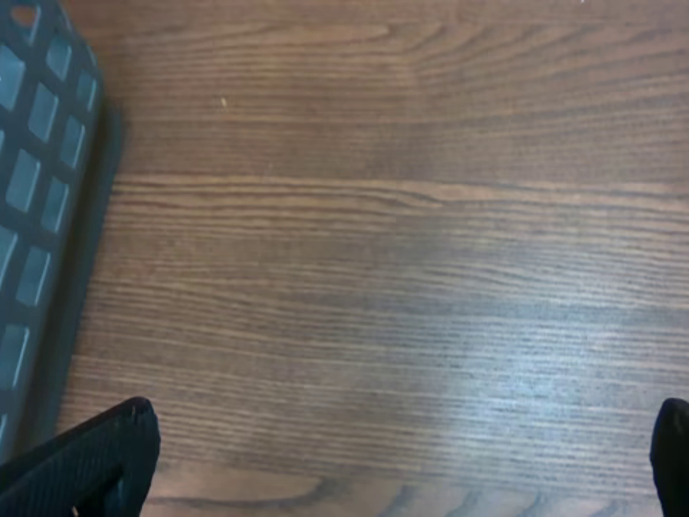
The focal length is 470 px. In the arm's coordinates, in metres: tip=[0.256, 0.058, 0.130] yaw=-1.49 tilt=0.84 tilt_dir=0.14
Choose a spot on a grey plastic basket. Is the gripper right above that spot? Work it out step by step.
Grey plastic basket: at (27, 127)
Spot straight below the gripper: (414, 437)
Offset right in the picture ≈ -0.167 m
Offset up in the picture ≈ 0.124 m
Picture right, in the arm's axes = (cos(yaw), sin(yaw)) = (cos(-1.49), sin(-1.49)) = (0.081, -0.997)
Picture up, in the arm's axes = (-sin(yaw), cos(yaw)) = (0.997, 0.081)
Move = offset right × picture right + offset up × picture up = -0.167 × (0.081, -0.997) + 0.124 × (0.997, 0.081) = (0.110, 0.177) m
New position = tip + move = (0.256, 0.058) + (0.110, 0.177) = (0.366, 0.235) m
Length of the move = √(0.110² + 0.177²) = 0.208 m
Lined up (within 0.02 m)? 0.208 ≥ 0.02, so no
